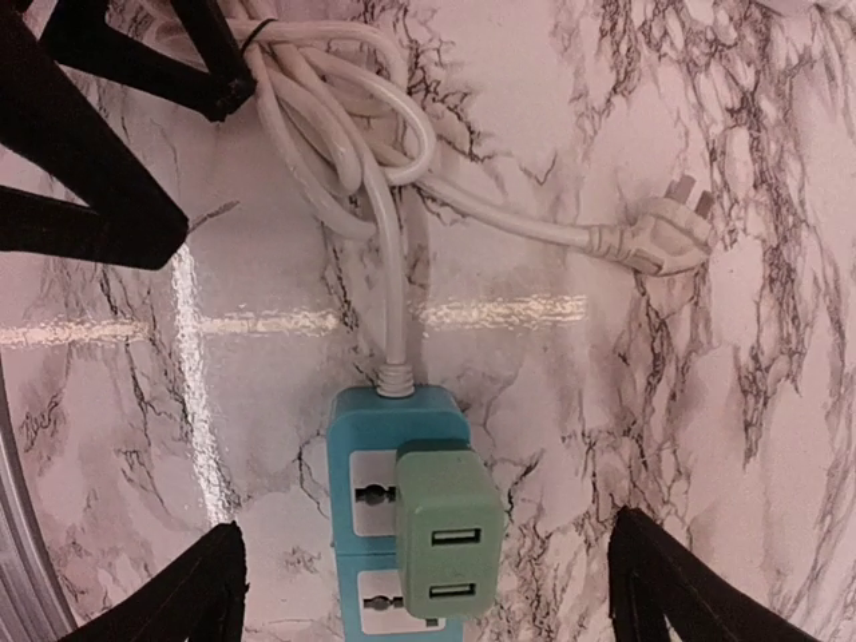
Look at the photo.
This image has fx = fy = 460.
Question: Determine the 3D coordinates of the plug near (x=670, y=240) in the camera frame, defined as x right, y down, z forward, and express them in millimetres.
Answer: 99, -30, 160

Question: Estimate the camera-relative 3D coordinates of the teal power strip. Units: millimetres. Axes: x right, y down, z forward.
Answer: -15, 35, 148

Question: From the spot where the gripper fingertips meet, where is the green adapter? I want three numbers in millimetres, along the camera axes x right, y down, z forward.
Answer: 7, -3, 13

